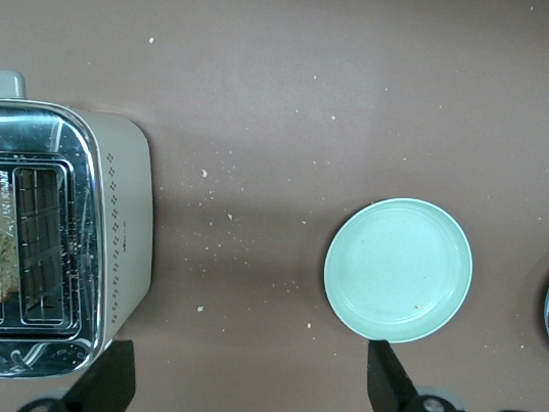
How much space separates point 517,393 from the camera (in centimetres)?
58.2

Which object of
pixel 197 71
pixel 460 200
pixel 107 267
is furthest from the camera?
pixel 460 200

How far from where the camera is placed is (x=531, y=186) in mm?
533

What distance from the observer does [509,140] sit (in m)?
0.522

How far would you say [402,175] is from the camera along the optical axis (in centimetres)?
52.5

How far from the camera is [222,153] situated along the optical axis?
514mm

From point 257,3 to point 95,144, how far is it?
0.280 meters

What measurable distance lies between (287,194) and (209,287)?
166mm

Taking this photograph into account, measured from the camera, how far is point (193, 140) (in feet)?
1.673

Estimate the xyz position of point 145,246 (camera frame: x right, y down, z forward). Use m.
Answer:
(-0.156, 0.049, 0.480)

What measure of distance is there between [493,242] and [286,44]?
38.7cm

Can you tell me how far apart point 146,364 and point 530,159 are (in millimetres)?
597

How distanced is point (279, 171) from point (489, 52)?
311 millimetres

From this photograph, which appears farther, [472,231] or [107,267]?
[472,231]

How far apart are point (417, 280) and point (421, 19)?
343 millimetres

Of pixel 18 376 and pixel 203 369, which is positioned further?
pixel 203 369

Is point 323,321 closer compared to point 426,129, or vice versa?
point 426,129

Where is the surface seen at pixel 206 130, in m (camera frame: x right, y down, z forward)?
(-0.088, -0.097, 0.508)

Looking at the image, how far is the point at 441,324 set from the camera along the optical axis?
543mm

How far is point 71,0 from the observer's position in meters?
0.478

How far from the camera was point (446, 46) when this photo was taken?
0.500 metres

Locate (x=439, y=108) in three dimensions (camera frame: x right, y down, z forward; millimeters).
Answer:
(215, -127, 512)

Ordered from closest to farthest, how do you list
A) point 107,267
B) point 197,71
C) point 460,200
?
1. point 107,267
2. point 197,71
3. point 460,200
